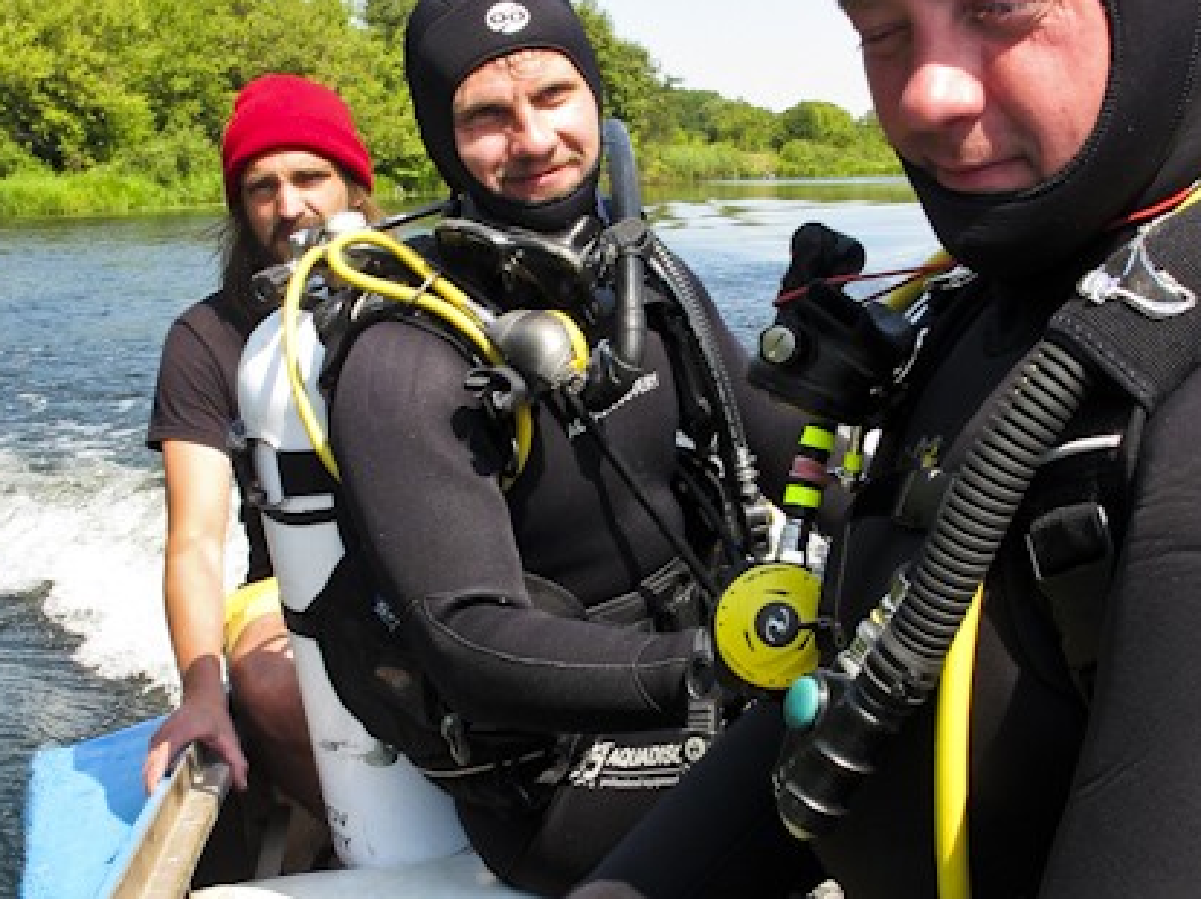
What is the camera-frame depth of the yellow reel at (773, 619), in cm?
177.2
